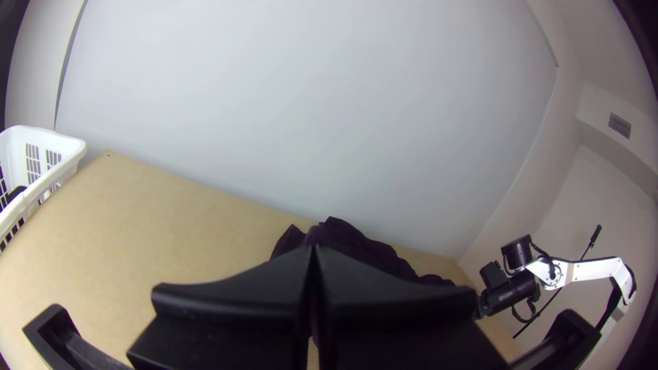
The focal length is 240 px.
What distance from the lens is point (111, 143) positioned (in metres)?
0.484

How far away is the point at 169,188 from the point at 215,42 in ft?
1.148

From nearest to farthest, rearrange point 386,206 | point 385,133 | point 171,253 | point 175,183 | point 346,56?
point 171,253
point 175,183
point 346,56
point 385,133
point 386,206

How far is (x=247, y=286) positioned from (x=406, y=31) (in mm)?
689

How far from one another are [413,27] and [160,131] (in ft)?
2.416

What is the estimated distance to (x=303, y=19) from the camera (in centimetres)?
45.5

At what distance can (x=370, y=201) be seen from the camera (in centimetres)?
73.8

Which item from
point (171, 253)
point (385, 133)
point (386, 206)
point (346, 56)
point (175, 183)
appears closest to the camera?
point (171, 253)

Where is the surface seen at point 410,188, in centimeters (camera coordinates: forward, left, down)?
(75.2, -33.0, -0.2)

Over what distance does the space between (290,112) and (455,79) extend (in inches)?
20.90

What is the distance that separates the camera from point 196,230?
361 mm

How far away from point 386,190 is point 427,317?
0.728 m

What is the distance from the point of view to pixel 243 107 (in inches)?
21.06

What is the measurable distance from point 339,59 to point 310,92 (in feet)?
0.376

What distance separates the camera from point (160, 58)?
0.430 metres

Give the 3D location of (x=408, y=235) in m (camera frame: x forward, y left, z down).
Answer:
(0.861, -0.378, 0.180)

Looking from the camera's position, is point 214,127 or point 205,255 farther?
point 214,127

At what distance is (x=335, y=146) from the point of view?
62.9 centimetres

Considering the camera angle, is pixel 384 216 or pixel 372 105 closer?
pixel 372 105

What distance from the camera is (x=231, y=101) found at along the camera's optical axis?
52.2cm

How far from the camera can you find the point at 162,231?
0.316 meters

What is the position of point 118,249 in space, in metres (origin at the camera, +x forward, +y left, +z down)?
(0.239, 0.271, 0.083)

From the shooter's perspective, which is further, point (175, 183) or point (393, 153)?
point (393, 153)
